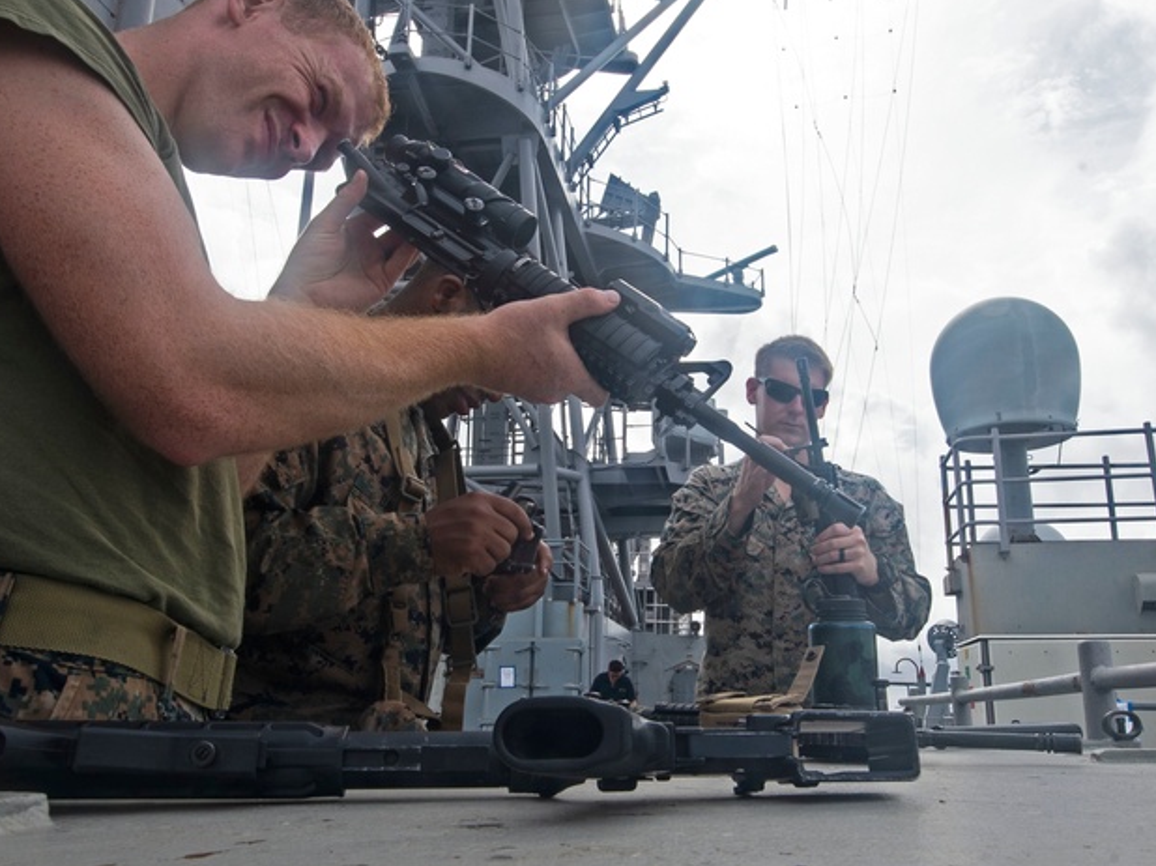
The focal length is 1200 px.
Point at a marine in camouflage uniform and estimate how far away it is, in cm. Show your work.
Position in the image: (375, 560)
Edge pixels: (322, 721), (464, 287)
Span in pixels = √((464 - 322)² + (721 - 287)²) = 457 px
Real span ≈ 70.7 cm
Distance = focal length × real span / span in pixels = 1200 × 70.7 / 457 = 185.6 cm
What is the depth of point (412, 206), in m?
1.827
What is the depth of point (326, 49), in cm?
154.1
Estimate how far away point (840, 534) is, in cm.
203.5
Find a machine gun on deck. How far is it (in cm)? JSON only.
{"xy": [414, 756], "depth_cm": 118.1}
